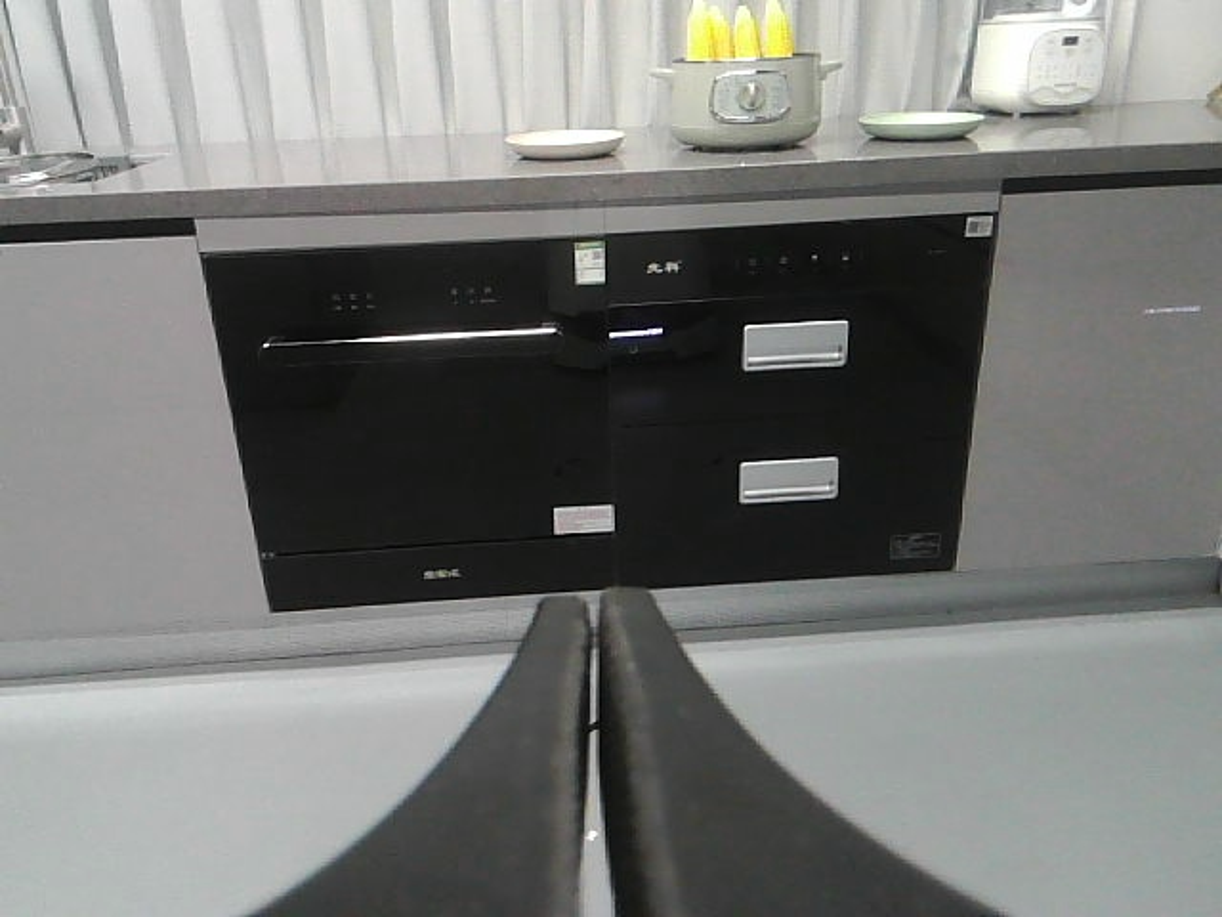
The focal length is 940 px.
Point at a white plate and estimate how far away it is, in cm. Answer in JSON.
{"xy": [568, 144], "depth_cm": 144.6}
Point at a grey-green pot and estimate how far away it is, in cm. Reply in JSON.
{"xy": [745, 100], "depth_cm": 141.1}
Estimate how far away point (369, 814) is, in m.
1.310
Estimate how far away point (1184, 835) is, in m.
1.220
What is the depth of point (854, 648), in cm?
162.3
